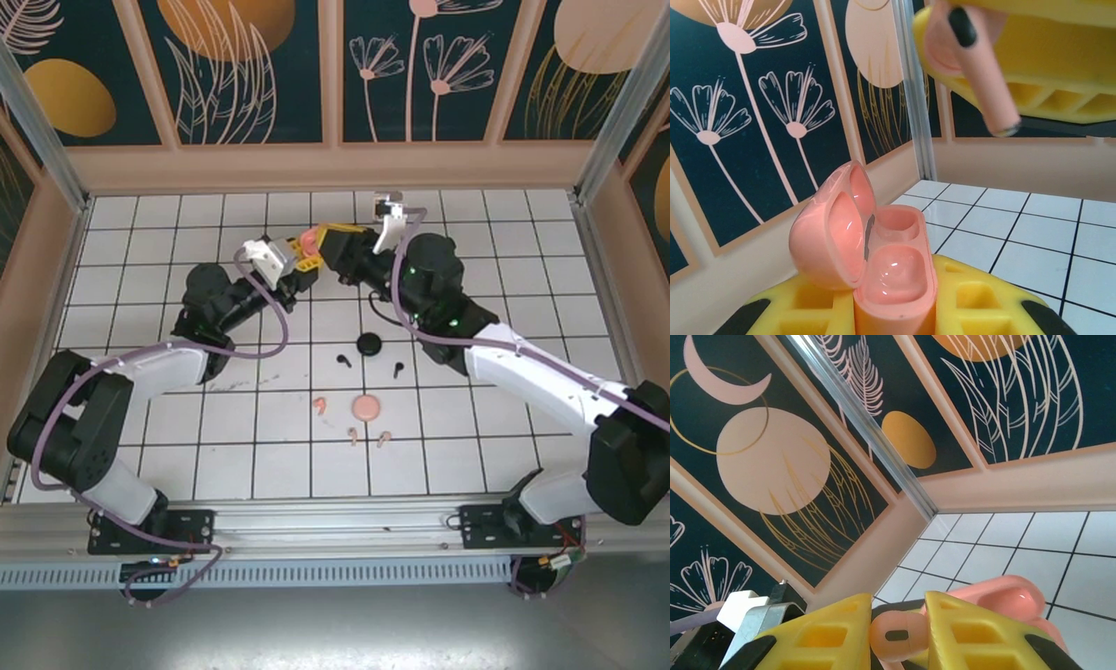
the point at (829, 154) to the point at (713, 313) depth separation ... 16.1 cm
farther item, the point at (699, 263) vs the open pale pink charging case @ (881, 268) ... the point at (699, 263)
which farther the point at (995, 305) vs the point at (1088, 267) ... the point at (1088, 267)
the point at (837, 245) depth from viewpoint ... 6.6 cm
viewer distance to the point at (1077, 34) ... 6.9 cm
